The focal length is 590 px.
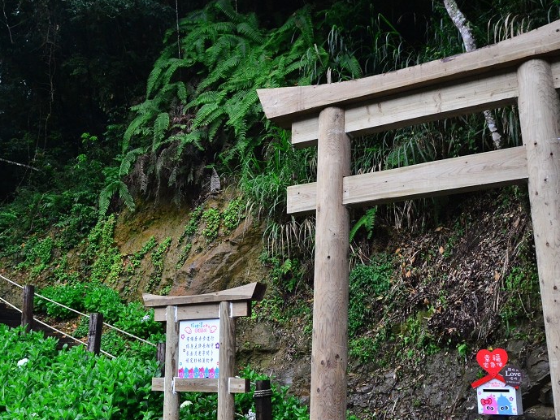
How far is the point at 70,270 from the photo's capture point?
12575 millimetres

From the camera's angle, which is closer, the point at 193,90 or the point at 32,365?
the point at 32,365

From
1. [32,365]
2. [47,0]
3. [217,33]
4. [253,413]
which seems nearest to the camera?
[253,413]

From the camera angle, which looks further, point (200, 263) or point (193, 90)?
point (193, 90)

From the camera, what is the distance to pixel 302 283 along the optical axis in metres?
9.04

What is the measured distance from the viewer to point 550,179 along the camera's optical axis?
4.45 metres

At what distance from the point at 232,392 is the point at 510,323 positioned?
3.28 metres

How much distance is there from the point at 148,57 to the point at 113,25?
1116 millimetres

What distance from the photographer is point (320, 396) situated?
4841mm

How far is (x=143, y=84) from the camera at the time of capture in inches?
570

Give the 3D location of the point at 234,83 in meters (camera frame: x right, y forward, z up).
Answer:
(-0.85, 11.15, 2.37)

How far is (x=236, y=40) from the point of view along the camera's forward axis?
39.4 ft

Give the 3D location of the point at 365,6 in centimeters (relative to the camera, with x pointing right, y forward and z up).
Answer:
(149, 1049, 354)

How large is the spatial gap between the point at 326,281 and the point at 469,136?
4.08 m

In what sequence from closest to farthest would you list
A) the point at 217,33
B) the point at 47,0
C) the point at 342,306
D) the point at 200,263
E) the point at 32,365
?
the point at 342,306, the point at 32,365, the point at 200,263, the point at 217,33, the point at 47,0

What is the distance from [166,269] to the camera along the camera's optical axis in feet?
35.6

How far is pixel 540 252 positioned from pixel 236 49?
8.62 m

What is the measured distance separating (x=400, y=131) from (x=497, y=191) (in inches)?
67.6

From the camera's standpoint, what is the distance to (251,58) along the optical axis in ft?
37.2

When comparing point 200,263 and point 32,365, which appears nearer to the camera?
point 32,365

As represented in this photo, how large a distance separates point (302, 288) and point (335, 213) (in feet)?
13.1

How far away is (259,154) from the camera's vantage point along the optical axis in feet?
37.0

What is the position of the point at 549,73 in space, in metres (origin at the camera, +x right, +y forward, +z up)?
(2.12, 4.73, 1.07)
